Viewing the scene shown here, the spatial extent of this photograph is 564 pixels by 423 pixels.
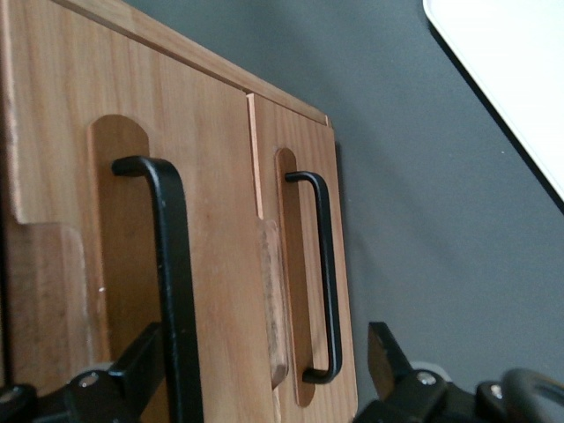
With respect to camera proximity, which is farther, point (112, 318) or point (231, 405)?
point (231, 405)

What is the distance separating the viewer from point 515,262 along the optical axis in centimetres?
30.6

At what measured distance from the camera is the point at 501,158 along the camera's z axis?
307 mm

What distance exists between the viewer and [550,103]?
0.286m

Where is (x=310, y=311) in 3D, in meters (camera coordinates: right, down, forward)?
(0.020, 0.081, 0.277)

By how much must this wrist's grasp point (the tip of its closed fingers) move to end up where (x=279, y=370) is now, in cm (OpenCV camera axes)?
(0.5, 5.9, 8.3)

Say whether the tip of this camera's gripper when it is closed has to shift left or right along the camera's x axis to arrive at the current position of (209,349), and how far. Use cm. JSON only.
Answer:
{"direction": "left", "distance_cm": 3.2}

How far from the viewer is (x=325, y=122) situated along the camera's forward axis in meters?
0.369

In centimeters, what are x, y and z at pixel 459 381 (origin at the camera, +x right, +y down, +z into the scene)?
(17.3, 16.8, 33.5)

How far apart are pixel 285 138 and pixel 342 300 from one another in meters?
0.184

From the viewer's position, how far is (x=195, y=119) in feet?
0.649

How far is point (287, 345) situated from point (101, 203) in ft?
0.546

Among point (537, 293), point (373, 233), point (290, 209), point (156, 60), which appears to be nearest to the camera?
point (156, 60)

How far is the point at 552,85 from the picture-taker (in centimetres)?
28.5

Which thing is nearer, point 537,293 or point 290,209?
point 290,209

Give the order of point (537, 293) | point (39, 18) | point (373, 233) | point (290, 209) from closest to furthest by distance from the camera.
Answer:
1. point (39, 18)
2. point (290, 209)
3. point (537, 293)
4. point (373, 233)

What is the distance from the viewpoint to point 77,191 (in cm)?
13.8

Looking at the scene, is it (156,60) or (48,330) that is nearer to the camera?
(48,330)

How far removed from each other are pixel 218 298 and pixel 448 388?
0.133 meters

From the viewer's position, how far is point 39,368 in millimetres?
120

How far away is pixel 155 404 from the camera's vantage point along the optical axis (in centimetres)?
14.0

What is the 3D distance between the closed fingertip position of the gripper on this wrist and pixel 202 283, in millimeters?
50

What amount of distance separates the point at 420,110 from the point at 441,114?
0.021 meters

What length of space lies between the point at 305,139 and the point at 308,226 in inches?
3.22

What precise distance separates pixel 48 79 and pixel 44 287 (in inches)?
3.21

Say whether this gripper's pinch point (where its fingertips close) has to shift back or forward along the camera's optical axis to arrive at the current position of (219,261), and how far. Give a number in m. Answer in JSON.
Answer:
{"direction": "forward", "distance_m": 0.046}

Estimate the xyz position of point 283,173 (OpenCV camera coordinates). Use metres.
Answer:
(-0.002, -0.031, 0.268)
